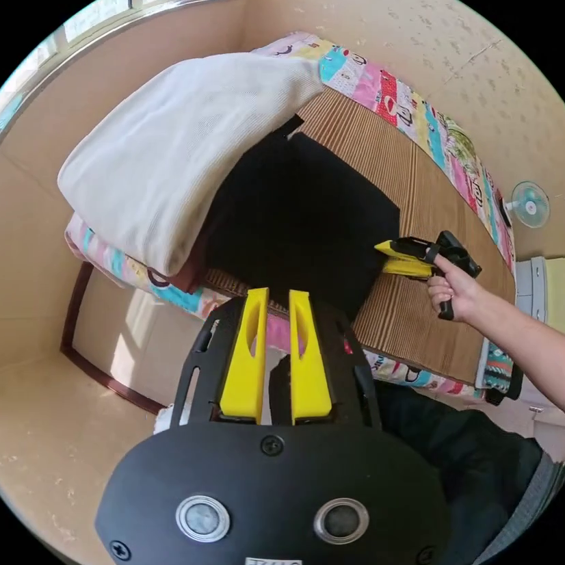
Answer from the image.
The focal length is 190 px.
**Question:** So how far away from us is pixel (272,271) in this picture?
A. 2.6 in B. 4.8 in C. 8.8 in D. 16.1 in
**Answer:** C

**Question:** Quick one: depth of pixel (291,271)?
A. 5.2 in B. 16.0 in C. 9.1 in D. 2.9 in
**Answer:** C

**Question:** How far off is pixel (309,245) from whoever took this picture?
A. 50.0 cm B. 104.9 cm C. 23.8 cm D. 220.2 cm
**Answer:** C

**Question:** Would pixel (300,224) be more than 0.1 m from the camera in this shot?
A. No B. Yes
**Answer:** B

